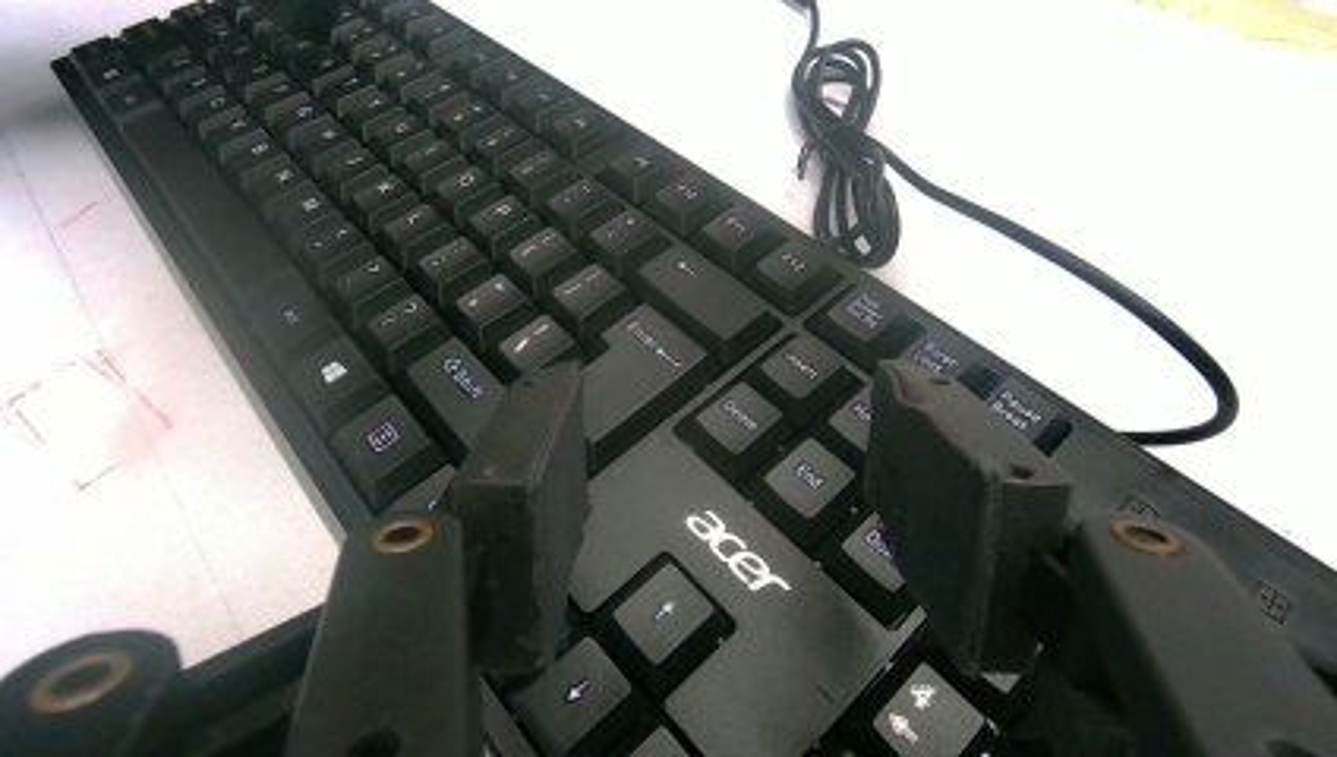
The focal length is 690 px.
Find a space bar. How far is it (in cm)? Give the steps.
Location: (228, 238)
Edge pixels: (178, 219), (226, 183)
Size in the image = √((226 - 178)² + (219 - 183)²) = 60 px
True size ≈ 1.7 cm
Depth = focal length × true size / size in the image = 690 × 1.7 / 60 = 19.6 cm
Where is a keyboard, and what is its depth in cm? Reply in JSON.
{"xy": [433, 231], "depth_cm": 18.1}
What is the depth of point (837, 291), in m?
0.165
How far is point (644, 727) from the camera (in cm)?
11.1
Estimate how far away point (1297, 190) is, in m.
0.215
